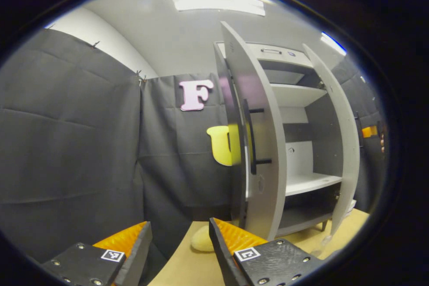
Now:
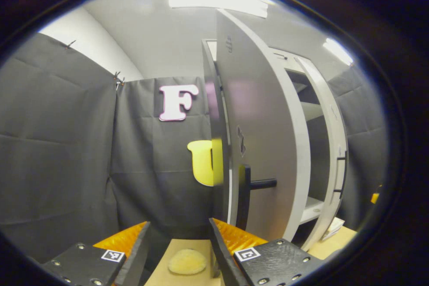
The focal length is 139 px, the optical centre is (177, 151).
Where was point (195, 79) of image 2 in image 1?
[209, 75]
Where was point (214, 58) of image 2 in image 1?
[224, 56]
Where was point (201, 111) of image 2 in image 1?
[217, 102]
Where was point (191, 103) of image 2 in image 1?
[207, 95]
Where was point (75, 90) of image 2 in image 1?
[105, 84]
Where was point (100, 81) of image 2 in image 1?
[125, 77]
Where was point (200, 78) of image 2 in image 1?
[214, 74]
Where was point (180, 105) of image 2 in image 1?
[198, 97]
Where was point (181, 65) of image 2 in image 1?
[194, 63]
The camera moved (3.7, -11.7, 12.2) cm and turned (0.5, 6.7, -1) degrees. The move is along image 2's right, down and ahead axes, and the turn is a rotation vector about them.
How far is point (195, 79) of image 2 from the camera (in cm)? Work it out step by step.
Same point in image 1: (209, 75)
Lens distortion: too large to triangulate
Estimated depth ~ 103.1 cm
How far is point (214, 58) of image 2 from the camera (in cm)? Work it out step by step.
Same point in image 1: (224, 56)
Lens distortion: too large to triangulate
Estimated depth ~ 35.2 cm
